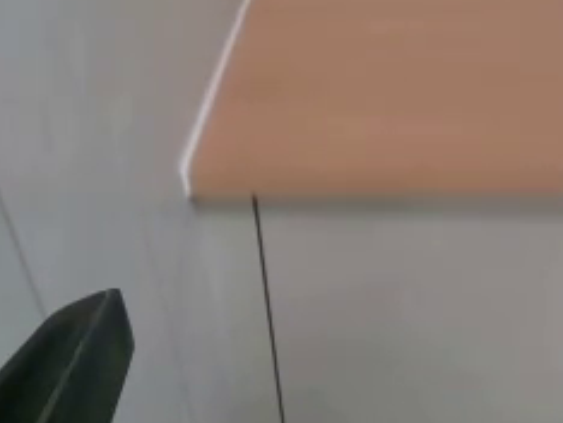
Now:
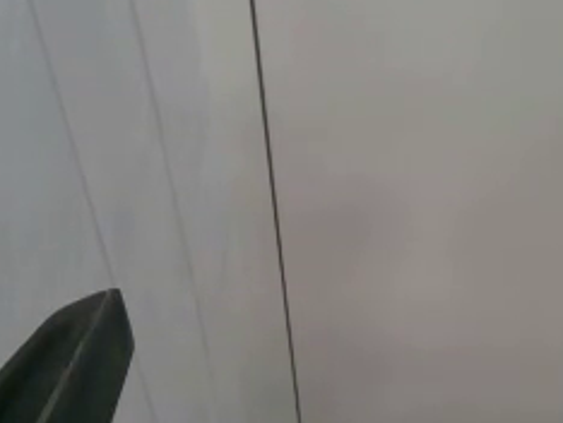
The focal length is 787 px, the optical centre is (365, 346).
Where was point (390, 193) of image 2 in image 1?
out of view
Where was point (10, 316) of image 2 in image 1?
out of view
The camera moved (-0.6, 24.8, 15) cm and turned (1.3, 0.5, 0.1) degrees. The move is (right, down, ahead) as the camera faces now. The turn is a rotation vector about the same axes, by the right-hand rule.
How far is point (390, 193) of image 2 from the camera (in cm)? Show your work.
Match in image 1: out of view, so can't triangulate
Depth ≈ 50.8 cm
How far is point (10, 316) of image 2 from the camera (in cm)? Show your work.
Match in image 1: out of view, so can't triangulate
Depth ≈ 22.2 cm
